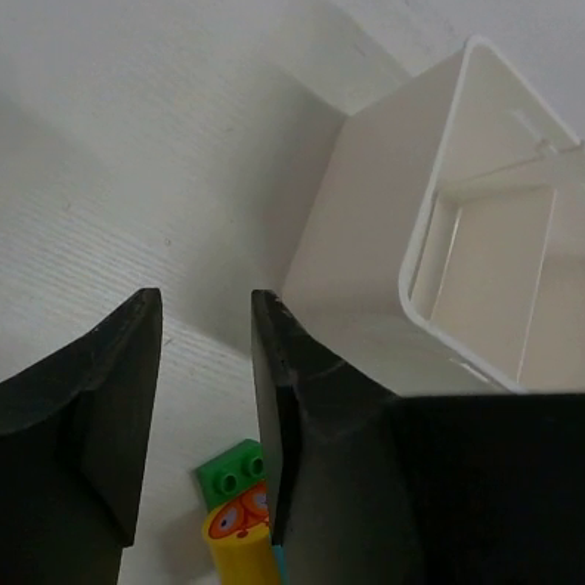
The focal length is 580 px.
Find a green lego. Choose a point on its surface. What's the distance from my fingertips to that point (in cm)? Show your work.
Where the fingertips would meet: at (213, 302), depth ≈ 14.9 cm
Green lego: at (231, 473), depth ≈ 25.4 cm
Forward = object depth - fingertip depth = 25.4 - 14.9 = 10.5 cm
Right of the fingertips ≈ 0.3 cm
Down from the fingertips ≈ 8.7 cm
Total distance = √(forward² + right² + down²) = √(10.5² + 0.3² + 8.7²) = 13.6 cm
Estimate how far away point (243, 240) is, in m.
0.29
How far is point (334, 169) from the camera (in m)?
0.31
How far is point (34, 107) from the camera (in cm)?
23.9
